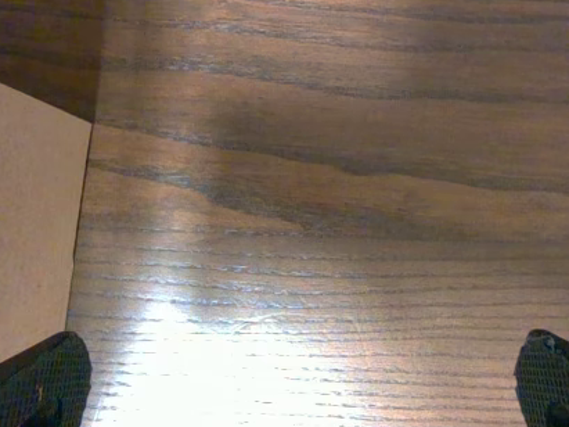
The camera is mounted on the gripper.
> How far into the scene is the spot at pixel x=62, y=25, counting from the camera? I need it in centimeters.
15.3 cm
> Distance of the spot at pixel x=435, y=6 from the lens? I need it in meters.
0.150 m
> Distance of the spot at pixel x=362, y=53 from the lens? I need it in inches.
5.9 in
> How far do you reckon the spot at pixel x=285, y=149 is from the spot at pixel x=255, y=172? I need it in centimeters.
1.3 cm
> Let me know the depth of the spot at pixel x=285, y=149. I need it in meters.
0.151 m
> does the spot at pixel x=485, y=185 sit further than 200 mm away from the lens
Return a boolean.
false
